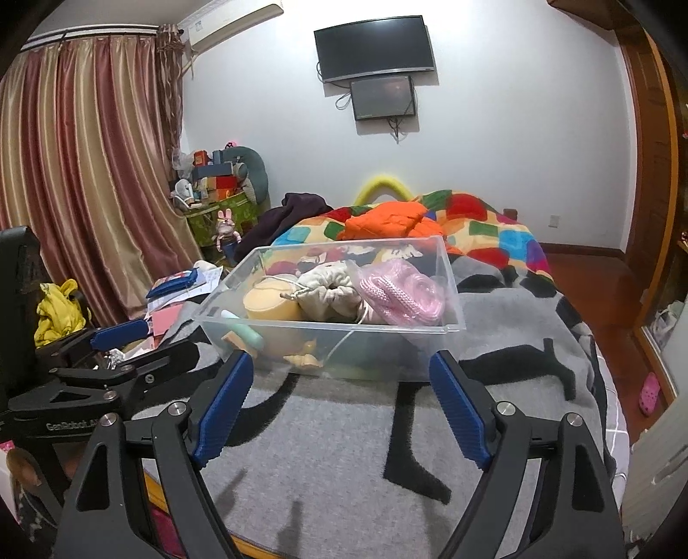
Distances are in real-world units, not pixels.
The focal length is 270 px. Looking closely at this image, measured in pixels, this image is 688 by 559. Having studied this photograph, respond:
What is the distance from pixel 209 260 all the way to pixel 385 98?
5.645ft

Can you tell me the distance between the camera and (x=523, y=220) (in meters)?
1.553

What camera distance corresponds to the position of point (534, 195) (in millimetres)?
1420

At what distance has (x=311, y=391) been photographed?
0.238 m

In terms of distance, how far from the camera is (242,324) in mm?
224

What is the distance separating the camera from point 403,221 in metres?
0.541

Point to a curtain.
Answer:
(86,171)

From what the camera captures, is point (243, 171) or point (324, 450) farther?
point (243, 171)

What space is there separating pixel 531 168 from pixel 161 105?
9.167ft

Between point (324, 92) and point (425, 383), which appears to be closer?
point (425, 383)

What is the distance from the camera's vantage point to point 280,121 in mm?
1630

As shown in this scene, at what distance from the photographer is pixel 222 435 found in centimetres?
7.3

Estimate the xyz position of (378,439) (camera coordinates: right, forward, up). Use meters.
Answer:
(0.031, 0.185, -0.122)

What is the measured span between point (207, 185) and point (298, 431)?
1.771m

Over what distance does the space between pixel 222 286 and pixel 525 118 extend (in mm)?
1944

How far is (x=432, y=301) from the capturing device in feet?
0.766

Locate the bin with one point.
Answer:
(326, 325)

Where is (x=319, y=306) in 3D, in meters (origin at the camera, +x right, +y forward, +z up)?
(-0.018, 0.256, -0.020)

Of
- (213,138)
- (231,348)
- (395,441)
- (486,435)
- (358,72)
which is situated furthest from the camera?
(213,138)
